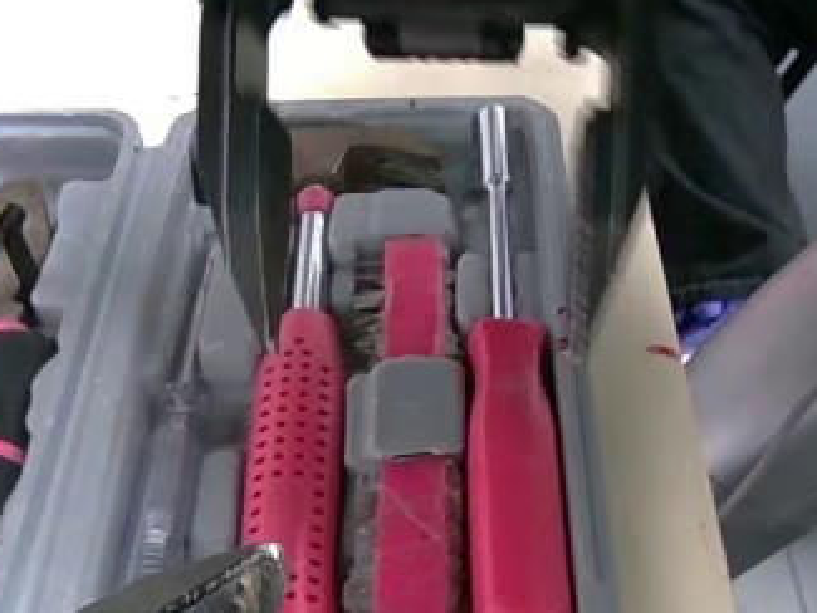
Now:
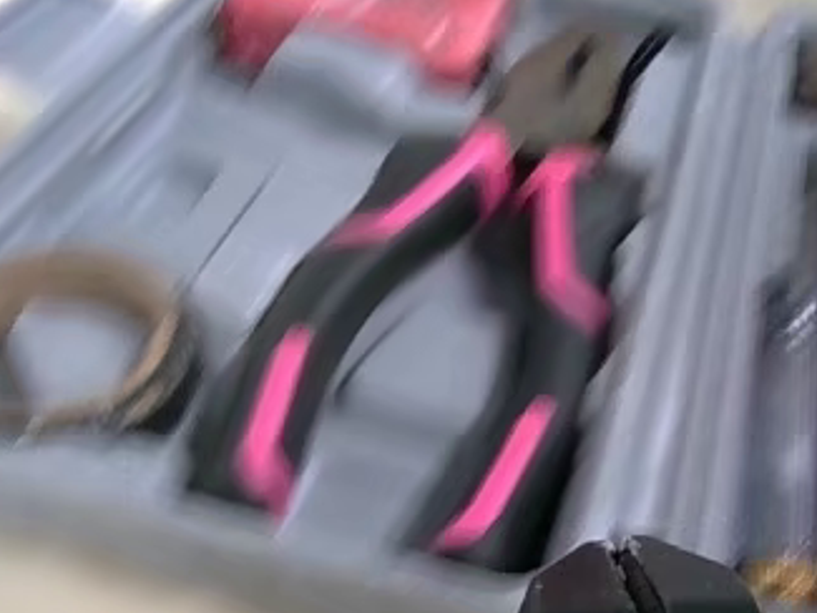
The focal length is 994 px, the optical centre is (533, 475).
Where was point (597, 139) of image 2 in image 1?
[18, 297]
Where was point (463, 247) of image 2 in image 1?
out of view
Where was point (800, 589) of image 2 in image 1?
out of view
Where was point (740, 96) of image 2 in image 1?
[138, 213]
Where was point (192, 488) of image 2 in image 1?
out of view
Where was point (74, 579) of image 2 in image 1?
out of view
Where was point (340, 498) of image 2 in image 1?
out of view
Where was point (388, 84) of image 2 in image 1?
out of view
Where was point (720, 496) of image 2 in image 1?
[82, 574]
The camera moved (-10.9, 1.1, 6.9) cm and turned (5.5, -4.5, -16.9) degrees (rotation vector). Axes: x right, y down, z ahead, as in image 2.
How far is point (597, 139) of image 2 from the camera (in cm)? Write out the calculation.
Match in image 1: (18, 297)
Lens distortion: small
Without the rotation = (18, 297) rotated by (-5.5, 4.5, 16.9) degrees = (176, 274)
Disparity in x = 176 - 597 = -421 px
Pixels from centre = 176 - 533 = -357 px
Depth = (focal length * move right - pixels from centre * move ahead) / disparity = (994 * (-10.9) - (-357) * 6.9) / (-421) = (-10834.6 - (-2463.3)) / (-421) = -8371.3 / (-421) = 19.9 cm
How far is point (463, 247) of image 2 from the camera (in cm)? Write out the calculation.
Match in image 1: out of view, so can't triangulate
Depth: about 18.4 cm
